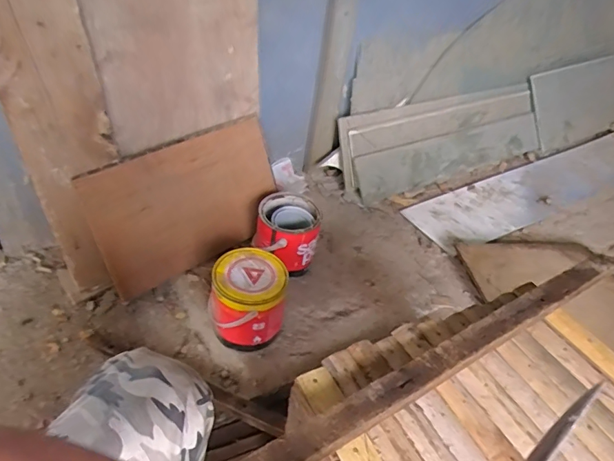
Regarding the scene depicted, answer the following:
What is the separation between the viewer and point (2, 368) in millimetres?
873

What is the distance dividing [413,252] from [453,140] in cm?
51.7

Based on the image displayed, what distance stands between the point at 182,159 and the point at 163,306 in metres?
0.348

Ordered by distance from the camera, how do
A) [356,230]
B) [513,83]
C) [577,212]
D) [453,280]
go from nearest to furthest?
[453,280] < [356,230] < [577,212] < [513,83]

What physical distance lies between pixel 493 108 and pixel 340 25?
2.412 feet

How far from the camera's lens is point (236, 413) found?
2.604 ft

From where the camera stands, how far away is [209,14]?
3.384 ft

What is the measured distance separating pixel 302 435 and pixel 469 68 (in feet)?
4.973

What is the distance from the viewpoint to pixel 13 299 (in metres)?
0.974

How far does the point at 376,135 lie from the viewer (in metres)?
1.402

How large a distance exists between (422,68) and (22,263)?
1.278m

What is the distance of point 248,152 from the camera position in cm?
112.7

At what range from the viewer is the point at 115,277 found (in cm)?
101.2

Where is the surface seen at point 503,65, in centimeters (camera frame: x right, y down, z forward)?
(71.4, -60.2, 168.2)

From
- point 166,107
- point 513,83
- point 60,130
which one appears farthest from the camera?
point 513,83

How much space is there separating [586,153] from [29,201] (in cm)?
195.4

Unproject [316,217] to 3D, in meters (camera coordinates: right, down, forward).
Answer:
(0.022, -0.030, 1.077)

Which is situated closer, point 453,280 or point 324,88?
point 453,280

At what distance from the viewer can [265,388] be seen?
86.9 centimetres

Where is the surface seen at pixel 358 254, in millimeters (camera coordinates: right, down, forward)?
(139, 65, 1235)

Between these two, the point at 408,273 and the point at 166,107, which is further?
the point at 408,273

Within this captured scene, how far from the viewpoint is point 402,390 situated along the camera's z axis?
0.464 metres

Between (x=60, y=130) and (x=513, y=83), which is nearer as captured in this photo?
(x=60, y=130)
